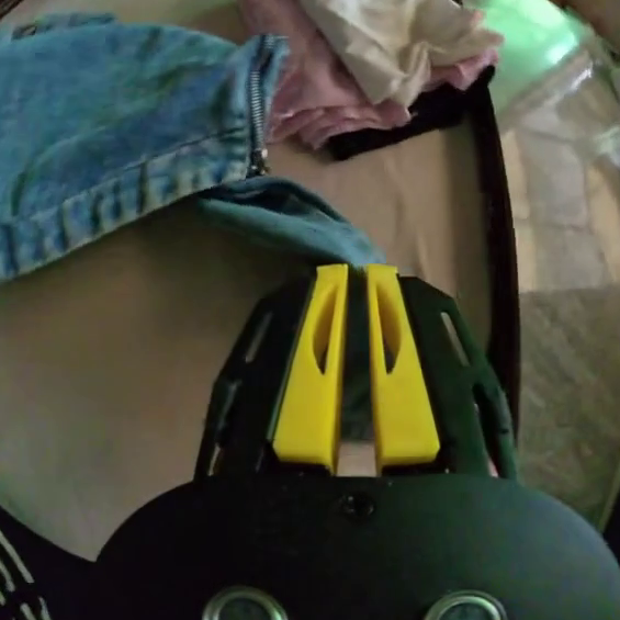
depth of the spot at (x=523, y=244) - 273 mm
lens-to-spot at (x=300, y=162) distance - 305 mm
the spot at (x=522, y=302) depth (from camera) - 273 mm
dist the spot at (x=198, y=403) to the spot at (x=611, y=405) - 534 mm
